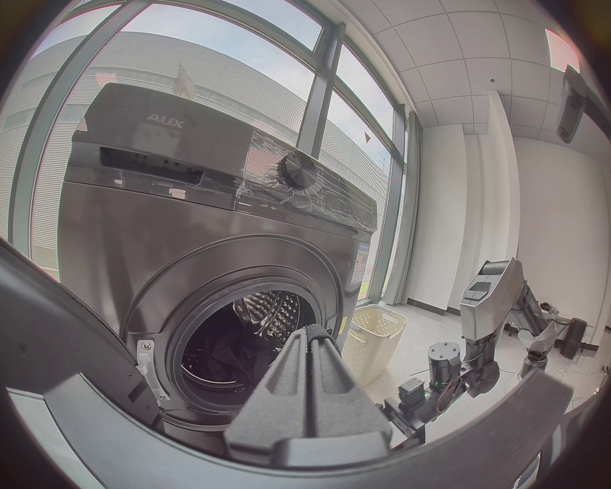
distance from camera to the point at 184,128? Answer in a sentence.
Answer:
The distance from the camera to the point at 184,128 is 13.0 cm.
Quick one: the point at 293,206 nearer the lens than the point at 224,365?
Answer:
Yep.
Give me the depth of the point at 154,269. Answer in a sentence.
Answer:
The photo places the point at 154,269 at a depth of 14.1 cm.
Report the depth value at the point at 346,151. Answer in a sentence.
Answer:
The camera sees the point at 346,151 at a depth of 132.3 cm.
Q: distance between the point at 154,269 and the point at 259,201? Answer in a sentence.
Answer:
From the point at 154,269 to the point at 259,201 it is 15.0 cm.
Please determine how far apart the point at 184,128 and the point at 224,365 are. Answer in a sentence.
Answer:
The real-world distance between the point at 184,128 and the point at 224,365 is approximately 46.8 cm.
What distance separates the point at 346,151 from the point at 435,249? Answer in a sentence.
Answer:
distance from the point at 346,151 to the point at 435,249 is roughly 175.6 cm
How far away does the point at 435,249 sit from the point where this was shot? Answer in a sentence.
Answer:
Looking through the camera, the point at 435,249 is about 189.2 cm away.
